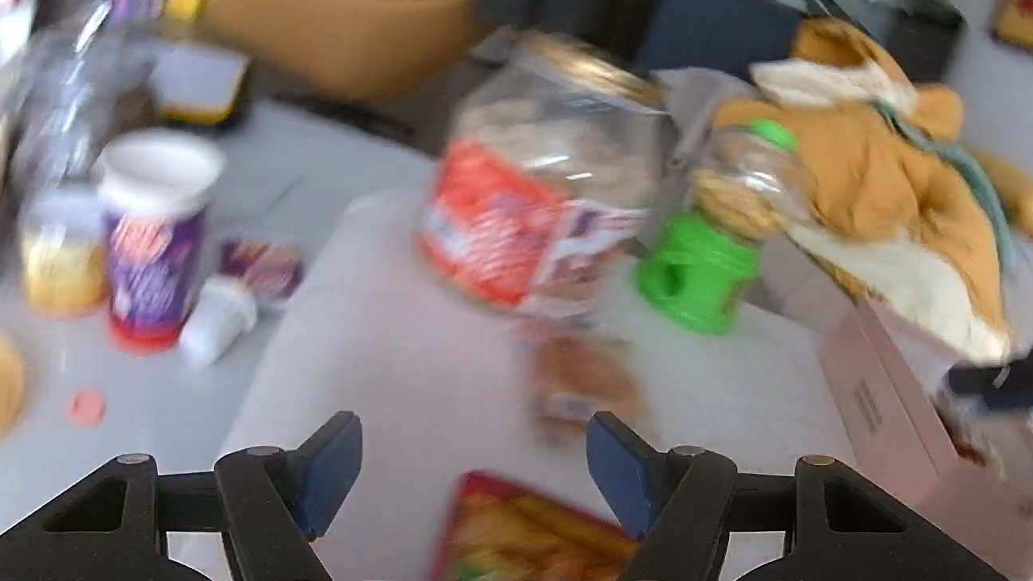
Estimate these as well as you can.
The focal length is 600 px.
Pulling a string tight with the green candy dispenser as the anchor and the lid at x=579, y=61 as the far end, which way does it stretch in the image, right or left?
Left
Tapping the green candy dispenser on its left edge sends it which way, toward the centre or away from the centre of the image?
Away from the centre
